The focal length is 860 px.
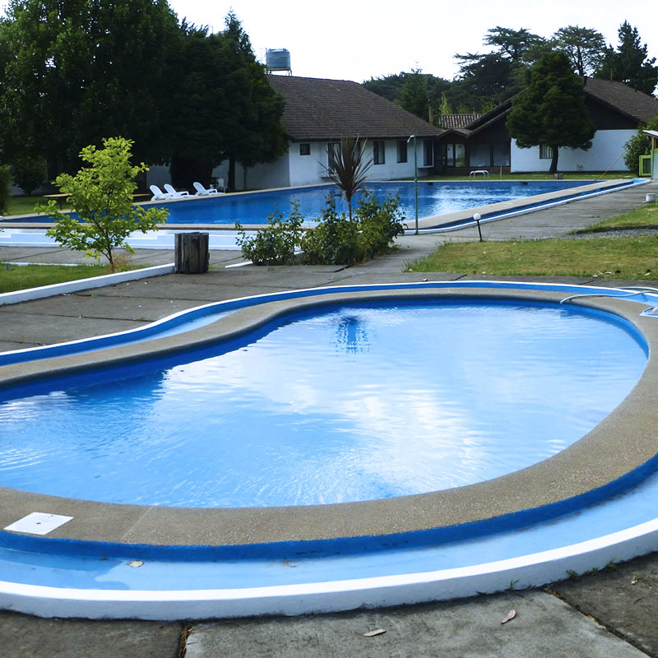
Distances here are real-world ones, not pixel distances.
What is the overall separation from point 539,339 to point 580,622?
6.82 meters

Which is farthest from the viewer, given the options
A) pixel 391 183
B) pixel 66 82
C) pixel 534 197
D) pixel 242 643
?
pixel 391 183

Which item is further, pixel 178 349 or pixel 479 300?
pixel 479 300

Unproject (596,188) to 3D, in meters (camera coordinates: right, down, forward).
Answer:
(10.52, -5.51, 33.88)

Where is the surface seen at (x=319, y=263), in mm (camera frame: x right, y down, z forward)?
(-169, -1168, 15406)

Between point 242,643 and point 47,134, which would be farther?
point 47,134

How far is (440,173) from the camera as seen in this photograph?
54344 mm

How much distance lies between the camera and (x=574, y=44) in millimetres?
74062

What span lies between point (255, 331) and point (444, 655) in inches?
290

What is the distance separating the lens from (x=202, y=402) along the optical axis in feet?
26.3

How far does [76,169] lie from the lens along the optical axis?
1398 inches

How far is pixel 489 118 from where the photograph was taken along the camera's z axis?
51781 millimetres

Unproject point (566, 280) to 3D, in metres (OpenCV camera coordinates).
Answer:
(3.38, -0.70, 12.28)

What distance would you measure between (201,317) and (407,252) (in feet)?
20.6

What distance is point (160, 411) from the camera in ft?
25.5

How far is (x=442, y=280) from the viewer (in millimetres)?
12789

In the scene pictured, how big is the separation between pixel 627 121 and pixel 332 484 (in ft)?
152

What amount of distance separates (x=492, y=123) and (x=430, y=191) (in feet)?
38.8

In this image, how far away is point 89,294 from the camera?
12.5 m

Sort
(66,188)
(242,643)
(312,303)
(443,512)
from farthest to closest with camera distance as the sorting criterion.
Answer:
(66,188) > (312,303) > (443,512) > (242,643)

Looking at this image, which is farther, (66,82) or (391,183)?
(391,183)

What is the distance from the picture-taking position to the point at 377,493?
5828 mm

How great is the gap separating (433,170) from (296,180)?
13.3m
